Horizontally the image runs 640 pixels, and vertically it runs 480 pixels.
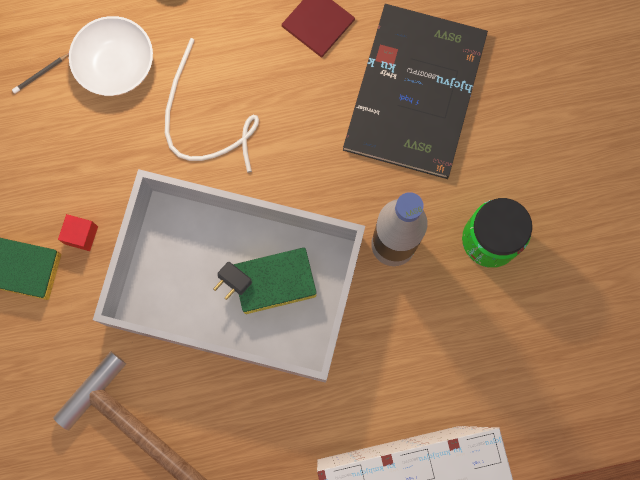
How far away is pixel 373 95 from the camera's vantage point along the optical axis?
1.27m

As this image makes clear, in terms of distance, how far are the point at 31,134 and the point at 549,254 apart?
725mm

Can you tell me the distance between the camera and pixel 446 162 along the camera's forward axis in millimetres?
1257

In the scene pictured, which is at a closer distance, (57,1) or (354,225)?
(354,225)

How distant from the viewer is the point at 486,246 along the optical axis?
115.6 centimetres

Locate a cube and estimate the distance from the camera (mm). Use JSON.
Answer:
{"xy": [78, 232], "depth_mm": 1218}

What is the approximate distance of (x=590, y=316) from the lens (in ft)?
4.04

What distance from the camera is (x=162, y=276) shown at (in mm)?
1240

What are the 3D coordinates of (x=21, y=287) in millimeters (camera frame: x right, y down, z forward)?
(-389, 62, 1212)

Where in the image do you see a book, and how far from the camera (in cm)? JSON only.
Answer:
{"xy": [415, 91], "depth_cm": 127.6}

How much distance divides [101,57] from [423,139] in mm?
462

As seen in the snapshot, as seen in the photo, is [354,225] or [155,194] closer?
[354,225]

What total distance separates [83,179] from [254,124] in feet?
0.80

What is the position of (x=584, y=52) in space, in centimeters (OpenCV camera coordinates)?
(37.1, -26.3, 130.3)

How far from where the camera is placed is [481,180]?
4.160 feet

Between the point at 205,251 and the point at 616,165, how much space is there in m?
0.57

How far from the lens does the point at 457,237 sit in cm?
125.3

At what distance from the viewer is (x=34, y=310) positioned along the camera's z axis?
123.4 cm
